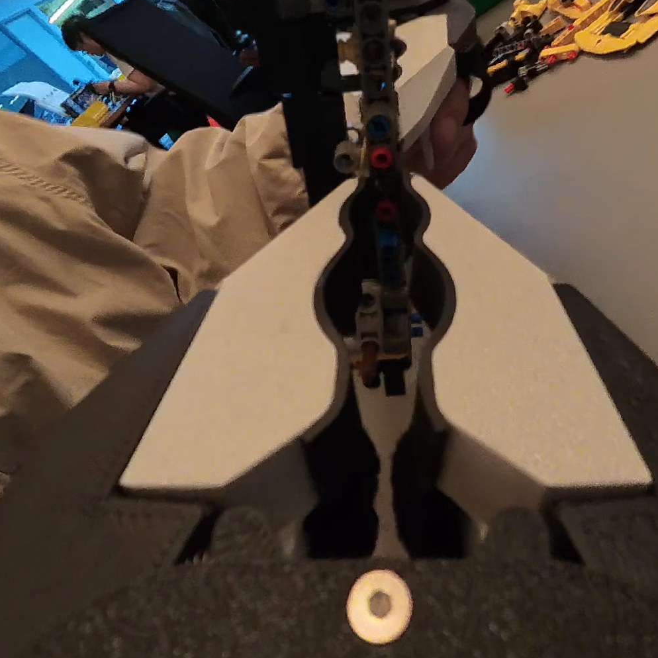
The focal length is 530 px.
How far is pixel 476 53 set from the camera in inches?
8.94

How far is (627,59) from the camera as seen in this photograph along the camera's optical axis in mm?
323

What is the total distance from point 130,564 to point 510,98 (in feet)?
1.400

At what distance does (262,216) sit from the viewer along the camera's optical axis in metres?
0.431

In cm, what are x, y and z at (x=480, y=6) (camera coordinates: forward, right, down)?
(52.1, 17.1, -36.1)

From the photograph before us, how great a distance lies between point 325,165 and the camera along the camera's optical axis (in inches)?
6.76

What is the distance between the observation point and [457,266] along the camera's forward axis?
9.7 centimetres

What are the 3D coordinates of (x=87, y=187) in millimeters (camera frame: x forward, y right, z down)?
(437, -188, -120)

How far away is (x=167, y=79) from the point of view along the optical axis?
3.985 feet

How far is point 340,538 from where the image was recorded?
0.268 metres

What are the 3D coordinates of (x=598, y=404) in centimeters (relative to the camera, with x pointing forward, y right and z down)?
(7.2, 3.8, 0.9)

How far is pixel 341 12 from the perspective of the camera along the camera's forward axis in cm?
12.0

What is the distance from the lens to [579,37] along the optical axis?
361 millimetres
